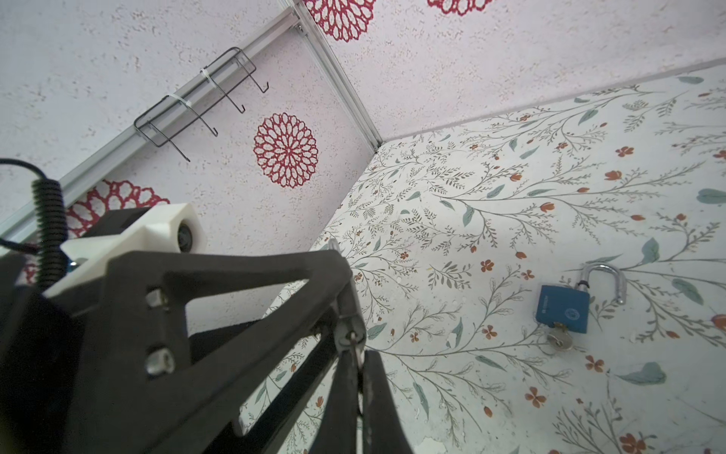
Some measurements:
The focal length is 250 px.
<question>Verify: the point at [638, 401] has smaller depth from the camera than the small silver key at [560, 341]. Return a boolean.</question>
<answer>true</answer>
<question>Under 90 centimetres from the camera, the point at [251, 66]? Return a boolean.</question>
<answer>true</answer>
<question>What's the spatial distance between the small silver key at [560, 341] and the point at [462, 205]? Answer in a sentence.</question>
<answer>The straight-line distance between the small silver key at [560, 341] and the point at [462, 205] is 222 millimetres.</answer>
